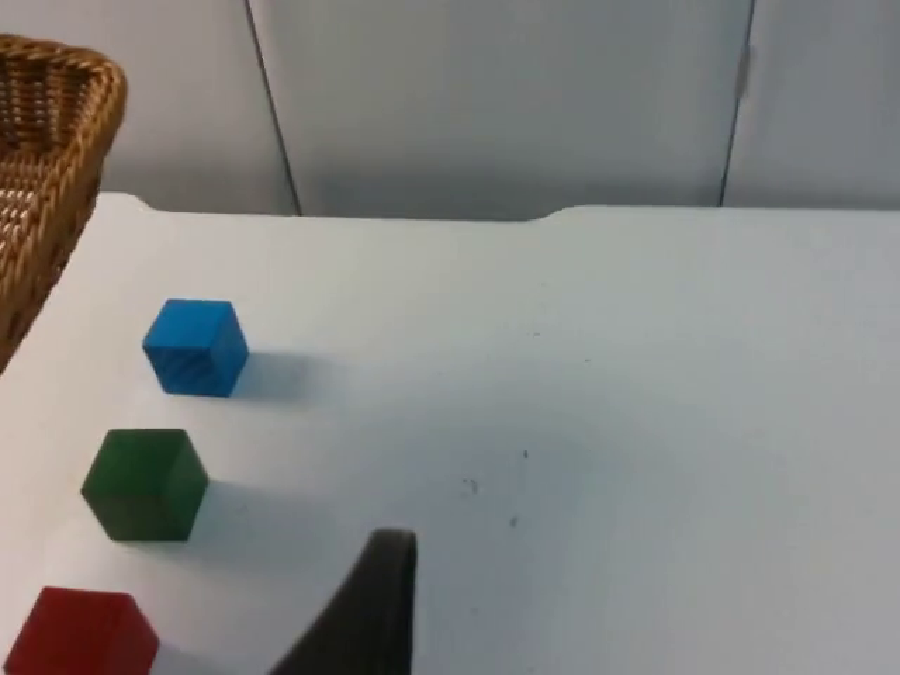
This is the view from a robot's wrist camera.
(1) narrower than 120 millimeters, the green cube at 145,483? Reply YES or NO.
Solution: YES.
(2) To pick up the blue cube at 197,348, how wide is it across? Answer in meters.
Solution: Something like 0.077 meters.
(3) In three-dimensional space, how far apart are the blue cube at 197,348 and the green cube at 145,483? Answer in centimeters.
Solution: Somewhere around 11.9 centimeters.
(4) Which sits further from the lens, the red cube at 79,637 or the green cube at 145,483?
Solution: the green cube
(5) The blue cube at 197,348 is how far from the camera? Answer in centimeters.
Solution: Close to 59.2 centimeters.
